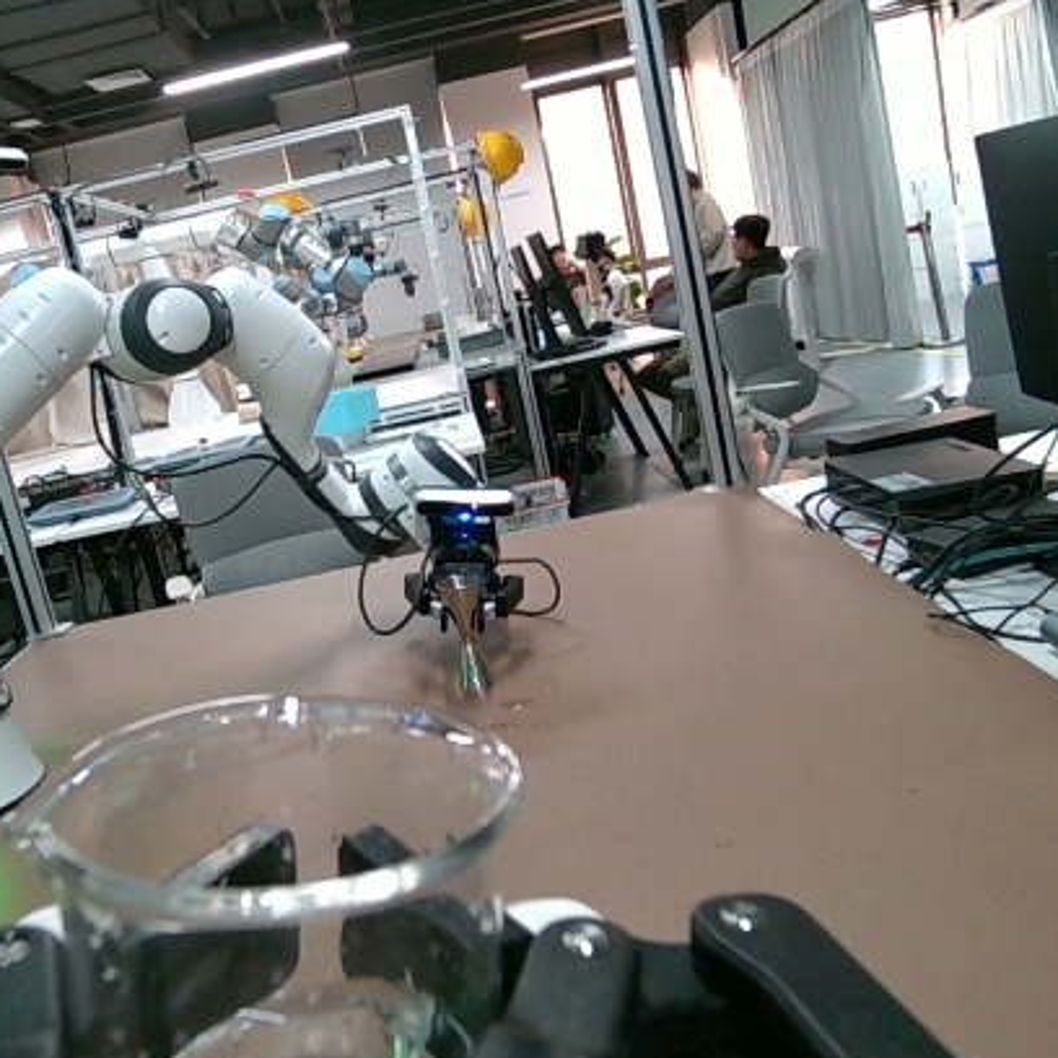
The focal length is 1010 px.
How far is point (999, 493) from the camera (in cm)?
119.6
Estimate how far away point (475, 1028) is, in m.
0.10
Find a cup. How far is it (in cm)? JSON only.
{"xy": [283, 914], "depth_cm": 9.4}
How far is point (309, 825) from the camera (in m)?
0.14
